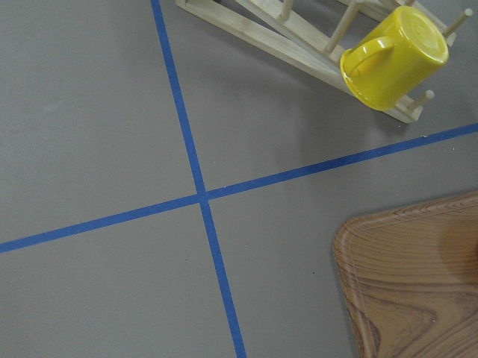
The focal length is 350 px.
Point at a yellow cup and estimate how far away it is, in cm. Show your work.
Position in the image: (405, 48)
Opposite edges: (371, 32), (416, 85)
Size in the image = sqrt((416 - 371)^2 + (85 - 32)^2) = 70 px
Actual size ≈ 6.4 cm
Distance from the camera = focal length * actual size / size in the image = 350 * 6.4 / 70 = 32.0 cm
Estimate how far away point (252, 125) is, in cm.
39.6
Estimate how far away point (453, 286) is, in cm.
36.3
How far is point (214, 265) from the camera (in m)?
0.37
